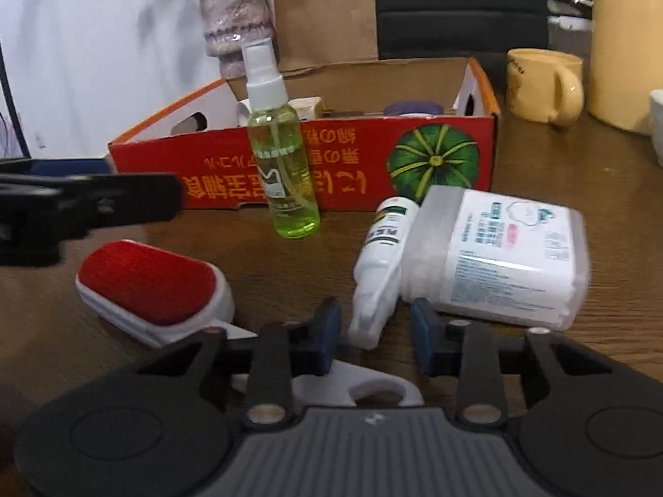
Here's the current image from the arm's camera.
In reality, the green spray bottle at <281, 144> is 1.2in wide.
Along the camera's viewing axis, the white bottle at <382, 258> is 6.6in out.
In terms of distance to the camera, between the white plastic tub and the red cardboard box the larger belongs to the red cardboard box.
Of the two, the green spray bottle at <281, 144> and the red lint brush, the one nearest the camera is the red lint brush.
